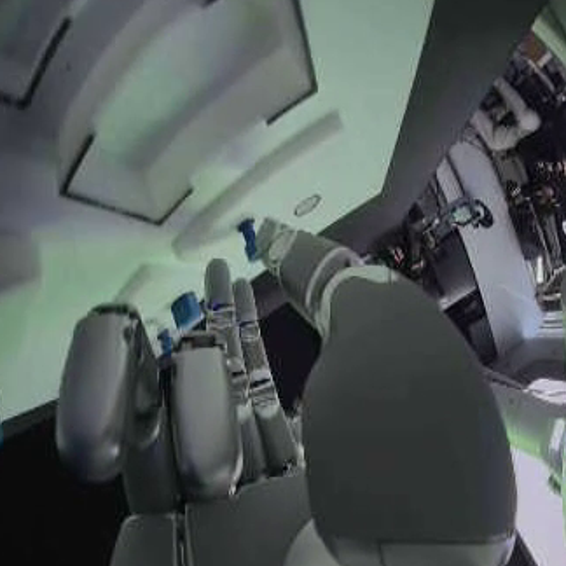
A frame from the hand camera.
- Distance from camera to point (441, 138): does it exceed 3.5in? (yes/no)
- yes
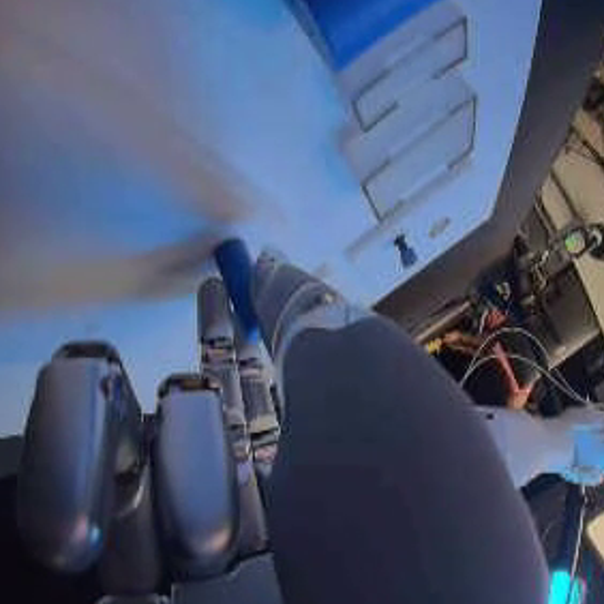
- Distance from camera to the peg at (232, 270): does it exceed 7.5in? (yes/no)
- no
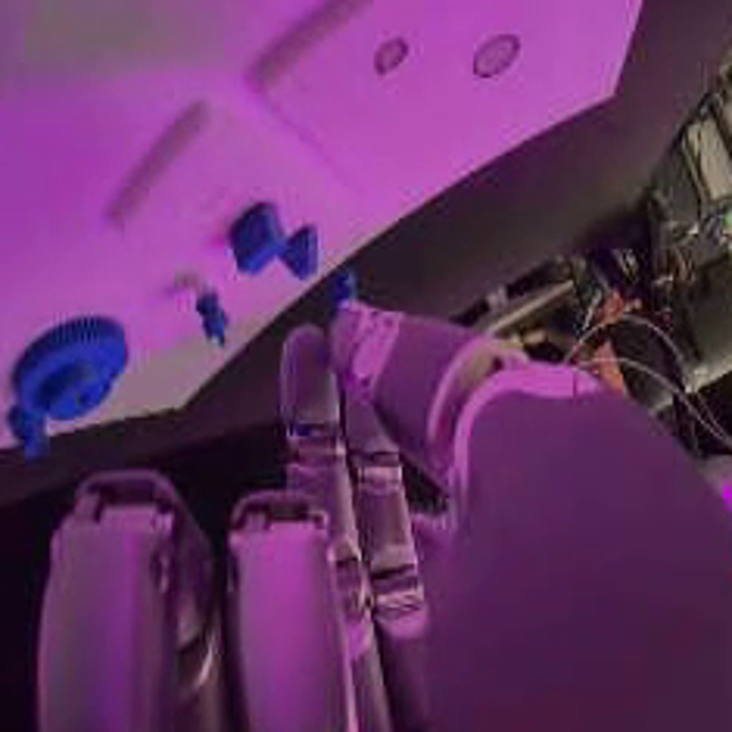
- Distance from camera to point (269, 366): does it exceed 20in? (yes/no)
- no
